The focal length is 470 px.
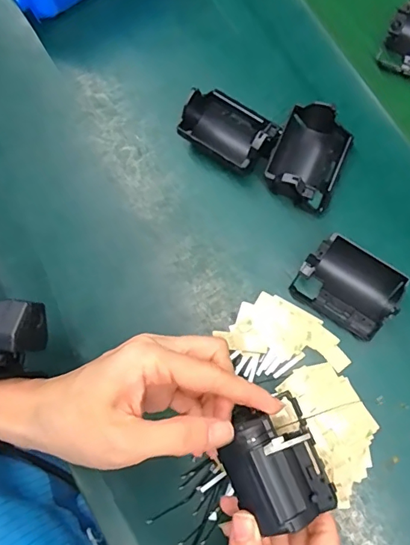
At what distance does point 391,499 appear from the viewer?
32.1cm

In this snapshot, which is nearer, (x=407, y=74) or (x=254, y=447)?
(x=254, y=447)

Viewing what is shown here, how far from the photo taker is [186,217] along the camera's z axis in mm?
382

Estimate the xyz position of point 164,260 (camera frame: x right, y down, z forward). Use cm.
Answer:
(-3.2, -0.9, 37.2)

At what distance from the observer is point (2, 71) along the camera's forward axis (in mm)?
429

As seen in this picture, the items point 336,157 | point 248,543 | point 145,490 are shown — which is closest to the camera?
point 248,543

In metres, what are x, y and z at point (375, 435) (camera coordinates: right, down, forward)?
(0.124, 0.119, 0.328)

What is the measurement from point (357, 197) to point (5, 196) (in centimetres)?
28.8

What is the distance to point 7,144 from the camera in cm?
41.2

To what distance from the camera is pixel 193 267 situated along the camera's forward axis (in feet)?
1.207

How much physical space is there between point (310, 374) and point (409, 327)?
83mm

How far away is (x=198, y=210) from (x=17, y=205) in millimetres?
149

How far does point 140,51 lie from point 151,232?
0.165 meters

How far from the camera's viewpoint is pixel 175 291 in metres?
0.368

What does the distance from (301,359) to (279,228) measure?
10.4 centimetres

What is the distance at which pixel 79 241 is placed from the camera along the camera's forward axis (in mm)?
383

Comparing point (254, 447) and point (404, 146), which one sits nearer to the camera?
point (254, 447)

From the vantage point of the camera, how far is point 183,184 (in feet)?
1.273

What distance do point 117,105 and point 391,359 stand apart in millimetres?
304

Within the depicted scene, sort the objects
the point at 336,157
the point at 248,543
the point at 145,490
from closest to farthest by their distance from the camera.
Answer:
1. the point at 248,543
2. the point at 145,490
3. the point at 336,157

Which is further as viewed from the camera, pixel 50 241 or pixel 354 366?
pixel 50 241

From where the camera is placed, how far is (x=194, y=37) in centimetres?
41.4

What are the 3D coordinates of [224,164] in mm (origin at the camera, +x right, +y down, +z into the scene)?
(16, -87, 381)
